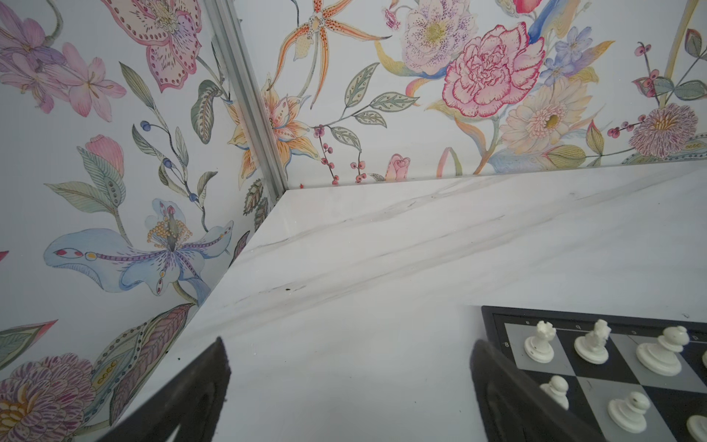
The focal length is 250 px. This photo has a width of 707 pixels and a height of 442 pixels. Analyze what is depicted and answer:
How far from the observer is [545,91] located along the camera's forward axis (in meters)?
0.431

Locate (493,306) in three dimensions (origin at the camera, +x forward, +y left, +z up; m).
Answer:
(0.225, -0.130, -0.078)

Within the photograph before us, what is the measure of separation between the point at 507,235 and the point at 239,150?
0.473m

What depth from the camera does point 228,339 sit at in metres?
0.267

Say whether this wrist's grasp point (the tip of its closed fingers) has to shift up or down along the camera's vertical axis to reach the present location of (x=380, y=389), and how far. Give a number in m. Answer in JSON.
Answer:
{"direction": "down", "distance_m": 0.085}

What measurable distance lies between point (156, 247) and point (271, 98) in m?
0.330

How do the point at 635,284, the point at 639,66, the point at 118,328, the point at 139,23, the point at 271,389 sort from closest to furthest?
the point at 271,389, the point at 635,284, the point at 118,328, the point at 139,23, the point at 639,66

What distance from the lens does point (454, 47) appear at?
0.422 metres

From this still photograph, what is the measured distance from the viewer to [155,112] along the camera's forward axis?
1.071ft

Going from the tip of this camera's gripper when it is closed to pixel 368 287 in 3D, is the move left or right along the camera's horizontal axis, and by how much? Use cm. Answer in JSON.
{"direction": "right", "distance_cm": 2.2}

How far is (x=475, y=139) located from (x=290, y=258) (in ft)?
1.326

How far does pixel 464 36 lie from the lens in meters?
0.412

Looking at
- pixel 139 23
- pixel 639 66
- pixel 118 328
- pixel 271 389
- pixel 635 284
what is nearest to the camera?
pixel 271 389

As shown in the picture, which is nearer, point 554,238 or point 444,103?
point 554,238

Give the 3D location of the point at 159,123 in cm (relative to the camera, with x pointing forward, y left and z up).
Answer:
(33.0, 25.4, 11.3)

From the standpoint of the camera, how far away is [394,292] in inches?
11.13

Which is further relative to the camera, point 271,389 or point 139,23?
point 139,23

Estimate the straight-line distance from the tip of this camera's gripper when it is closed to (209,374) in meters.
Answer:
0.048

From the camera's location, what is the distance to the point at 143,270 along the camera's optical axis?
30.6 cm

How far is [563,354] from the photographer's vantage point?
0.186 meters

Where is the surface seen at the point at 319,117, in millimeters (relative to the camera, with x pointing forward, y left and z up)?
(511, 62, 186)

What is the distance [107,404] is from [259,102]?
0.469 m

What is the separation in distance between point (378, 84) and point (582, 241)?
382mm

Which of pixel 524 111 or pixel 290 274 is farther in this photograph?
pixel 524 111

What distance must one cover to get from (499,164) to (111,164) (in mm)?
607

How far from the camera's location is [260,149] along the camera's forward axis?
20.90 inches

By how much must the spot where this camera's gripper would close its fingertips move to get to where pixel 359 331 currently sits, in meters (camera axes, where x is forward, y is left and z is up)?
(0.156, -0.011, -0.059)
